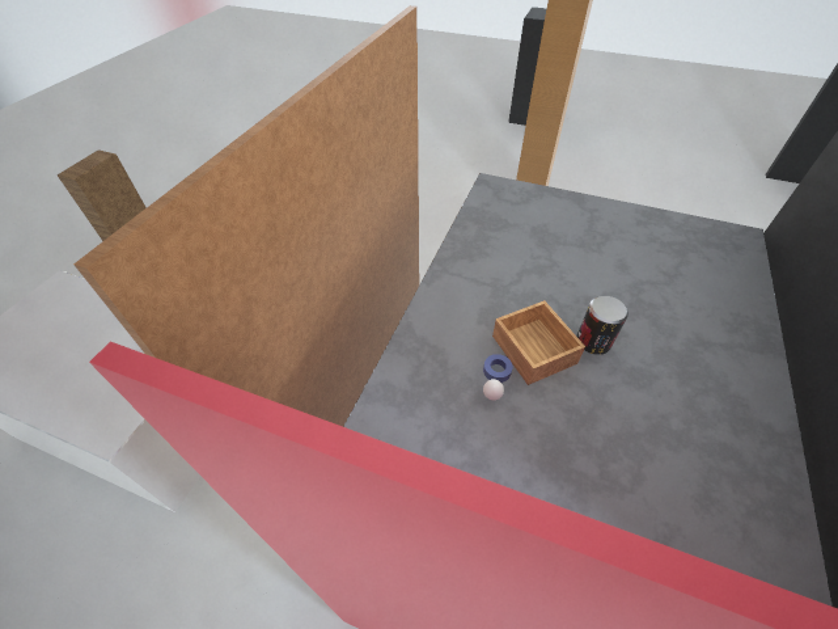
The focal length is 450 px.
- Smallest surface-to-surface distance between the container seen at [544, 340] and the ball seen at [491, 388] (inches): 2.2 inches
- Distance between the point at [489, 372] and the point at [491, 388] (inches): 2.0 inches
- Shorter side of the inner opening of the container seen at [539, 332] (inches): 4.3 inches
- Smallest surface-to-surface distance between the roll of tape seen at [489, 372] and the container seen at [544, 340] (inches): 0.4 inches
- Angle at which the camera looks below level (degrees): 49 deg
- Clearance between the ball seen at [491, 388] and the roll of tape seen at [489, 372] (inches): 0.4 inches
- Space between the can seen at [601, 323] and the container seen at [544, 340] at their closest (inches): 1.2 inches
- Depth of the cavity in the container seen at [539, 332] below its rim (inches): 2.0 inches
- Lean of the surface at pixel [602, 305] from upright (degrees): 90 deg
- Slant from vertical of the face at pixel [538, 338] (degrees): 90 deg
